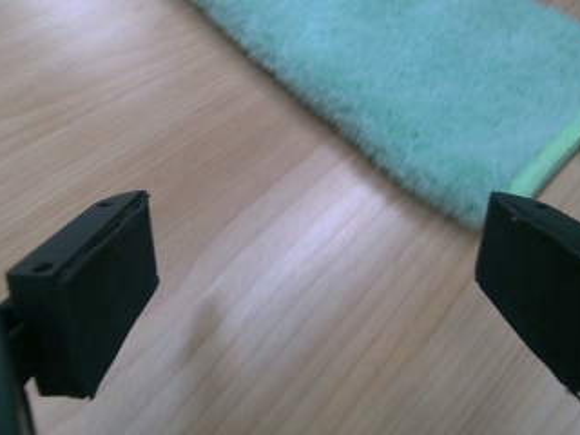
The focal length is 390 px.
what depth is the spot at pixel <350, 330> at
0.128 metres
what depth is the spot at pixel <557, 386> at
0.120 metres
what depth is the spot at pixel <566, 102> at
0.157 metres
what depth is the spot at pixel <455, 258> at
0.139 metres
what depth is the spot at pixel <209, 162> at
0.156 metres
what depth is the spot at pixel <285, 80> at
0.172 metres
